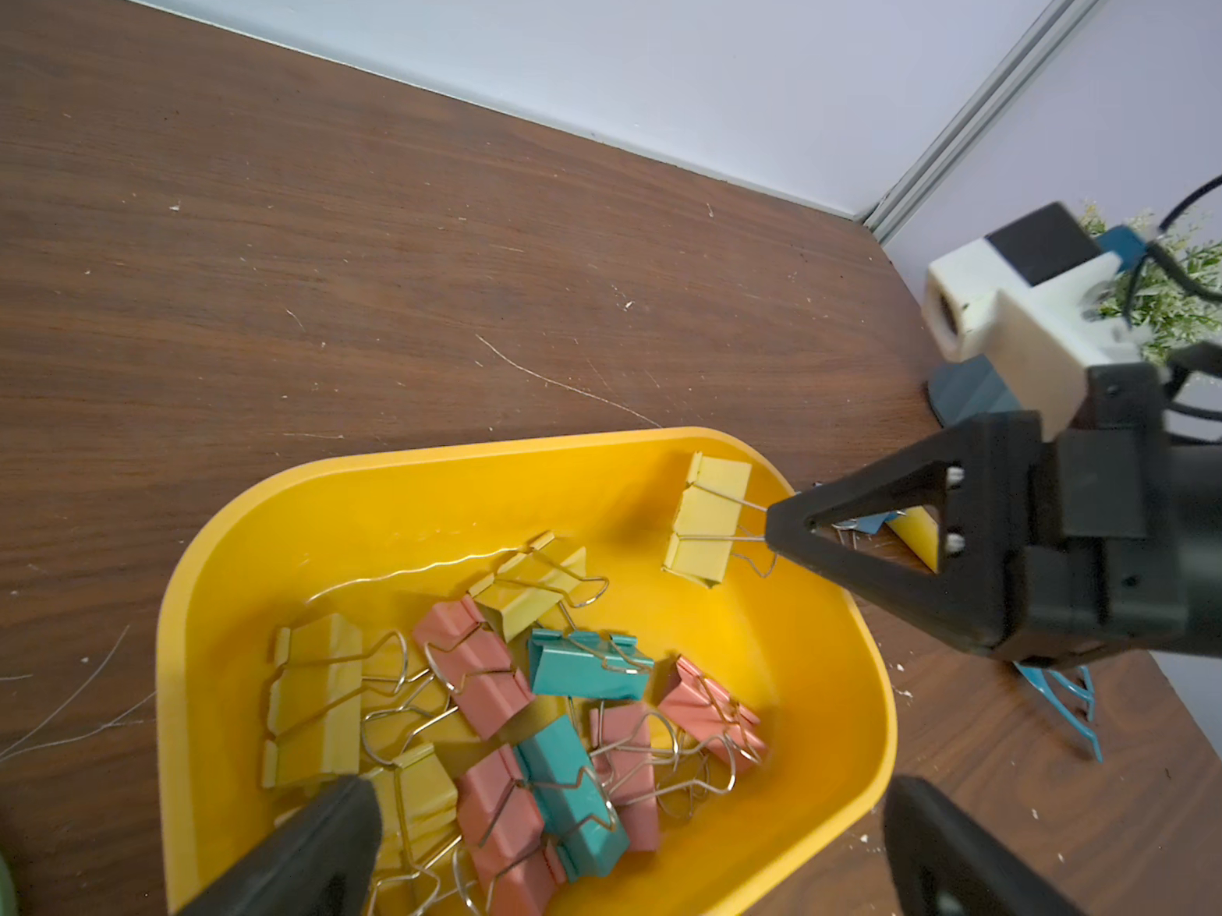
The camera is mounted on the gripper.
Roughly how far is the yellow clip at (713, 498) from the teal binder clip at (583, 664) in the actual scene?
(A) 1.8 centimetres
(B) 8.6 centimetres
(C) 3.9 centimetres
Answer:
B
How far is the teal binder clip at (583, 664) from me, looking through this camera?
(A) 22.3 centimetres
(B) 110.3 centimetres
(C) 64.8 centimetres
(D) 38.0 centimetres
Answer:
A
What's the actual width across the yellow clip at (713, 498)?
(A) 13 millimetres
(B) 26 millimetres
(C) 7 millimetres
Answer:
B
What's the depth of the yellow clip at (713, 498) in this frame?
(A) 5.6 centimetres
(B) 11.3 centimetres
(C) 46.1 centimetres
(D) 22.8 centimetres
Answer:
D
